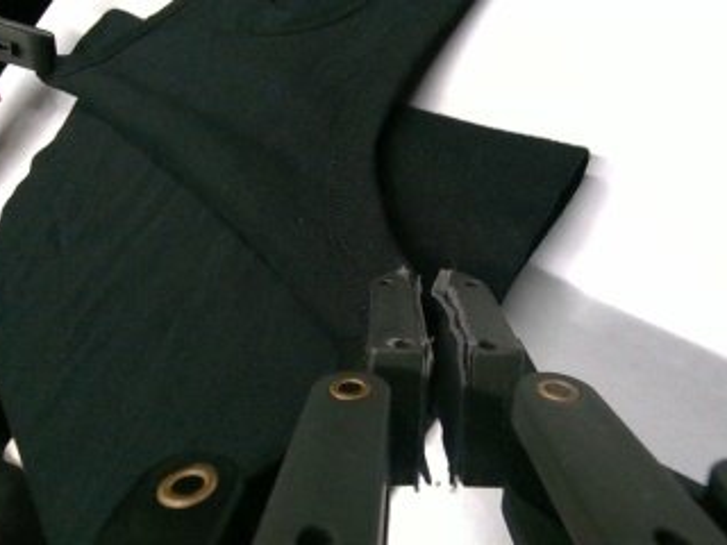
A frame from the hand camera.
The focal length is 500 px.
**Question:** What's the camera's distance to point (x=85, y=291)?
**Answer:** The camera sees point (x=85, y=291) at a depth of 25.4 cm.

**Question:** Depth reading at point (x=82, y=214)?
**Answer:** The depth of point (x=82, y=214) is 28.7 cm.

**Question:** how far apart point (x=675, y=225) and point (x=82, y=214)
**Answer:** The Euclidean distance from point (x=675, y=225) to point (x=82, y=214) measures 29.3 cm.

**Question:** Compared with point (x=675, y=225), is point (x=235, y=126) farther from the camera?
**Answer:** yes

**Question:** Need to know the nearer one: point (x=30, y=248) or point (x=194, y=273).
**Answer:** Comparing point (x=30, y=248) and point (x=194, y=273), the smaller distance from the camera belongs to point (x=194, y=273).

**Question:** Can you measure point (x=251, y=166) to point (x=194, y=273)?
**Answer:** The actual distance between point (x=251, y=166) and point (x=194, y=273) is close to 5.0 cm.

